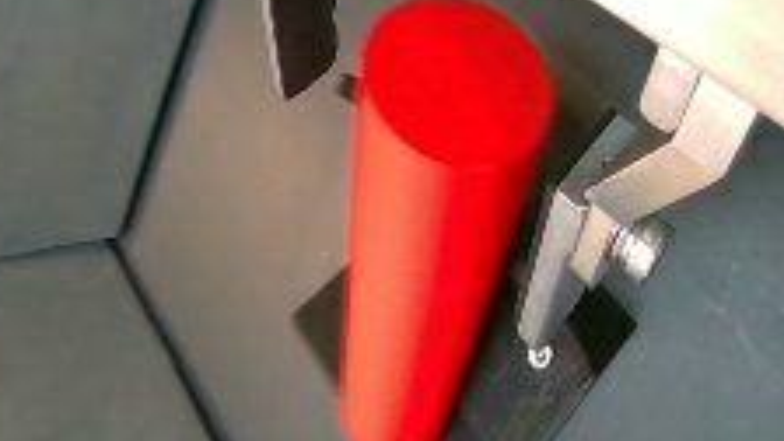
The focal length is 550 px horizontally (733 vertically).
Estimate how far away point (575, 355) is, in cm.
17.2
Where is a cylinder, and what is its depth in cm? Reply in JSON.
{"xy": [453, 99], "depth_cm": 13.4}
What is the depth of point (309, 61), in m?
0.164
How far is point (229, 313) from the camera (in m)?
0.360
